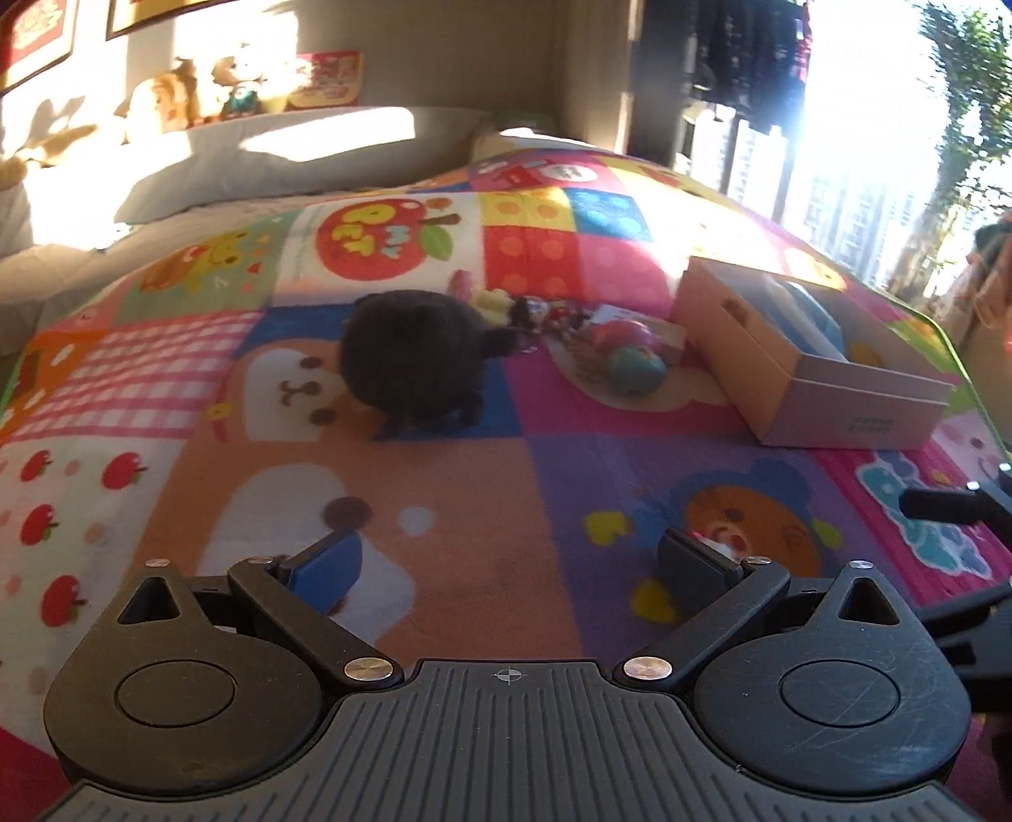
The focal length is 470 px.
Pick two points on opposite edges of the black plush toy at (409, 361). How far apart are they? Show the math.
Physical size ≈ 8.4 cm
Edge pixels: (345, 328), (482, 399)
Apparent size = √((482 - 345)² + (399 - 328)²) = 154 px
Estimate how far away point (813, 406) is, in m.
0.261
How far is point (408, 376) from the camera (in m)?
0.234
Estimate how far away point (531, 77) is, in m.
1.291
